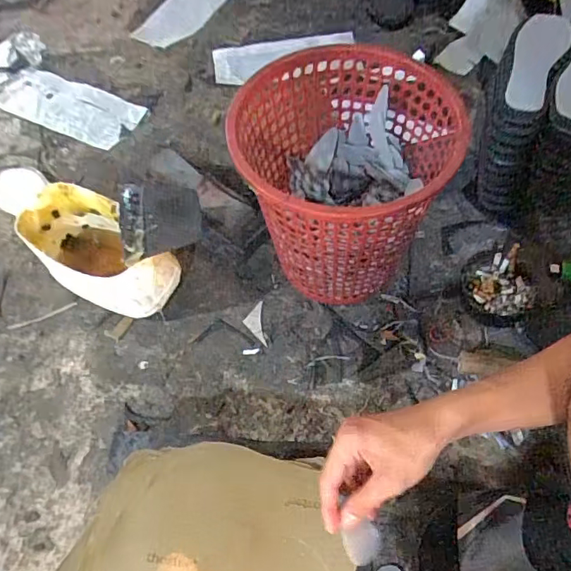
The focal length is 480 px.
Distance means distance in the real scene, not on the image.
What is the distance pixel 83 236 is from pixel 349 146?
0.438 meters

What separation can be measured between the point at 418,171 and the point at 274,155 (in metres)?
0.191

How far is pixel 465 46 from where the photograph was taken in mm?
1015

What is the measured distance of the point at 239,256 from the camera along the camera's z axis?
0.770 metres

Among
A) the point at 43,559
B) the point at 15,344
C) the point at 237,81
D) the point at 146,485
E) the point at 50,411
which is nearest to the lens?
the point at 146,485

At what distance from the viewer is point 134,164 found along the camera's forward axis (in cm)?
89.9

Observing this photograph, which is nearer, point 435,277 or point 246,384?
point 246,384

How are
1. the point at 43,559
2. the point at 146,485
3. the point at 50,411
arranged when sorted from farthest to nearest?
1. the point at 50,411
2. the point at 43,559
3. the point at 146,485

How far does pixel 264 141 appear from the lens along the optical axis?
66.5 centimetres

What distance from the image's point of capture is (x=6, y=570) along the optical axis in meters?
0.559

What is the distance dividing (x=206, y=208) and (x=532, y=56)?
51.6 centimetres

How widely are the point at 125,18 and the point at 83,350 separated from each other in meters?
0.842

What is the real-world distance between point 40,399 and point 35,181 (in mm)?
412

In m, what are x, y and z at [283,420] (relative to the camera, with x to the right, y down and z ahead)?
(-0.001, 0.187, 0.634)

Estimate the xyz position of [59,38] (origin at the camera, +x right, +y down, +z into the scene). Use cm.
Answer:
(-47.8, -50.8, 118.7)

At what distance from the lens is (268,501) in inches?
18.74

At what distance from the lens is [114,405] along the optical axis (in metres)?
0.671

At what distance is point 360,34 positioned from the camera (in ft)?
3.656

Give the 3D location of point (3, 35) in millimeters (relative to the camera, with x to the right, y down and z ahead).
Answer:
(-600, -514, 1198)

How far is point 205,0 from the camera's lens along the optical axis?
4.083 ft

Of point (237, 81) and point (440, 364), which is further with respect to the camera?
point (237, 81)

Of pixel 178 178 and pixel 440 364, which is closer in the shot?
pixel 440 364

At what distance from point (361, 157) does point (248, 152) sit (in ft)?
0.533
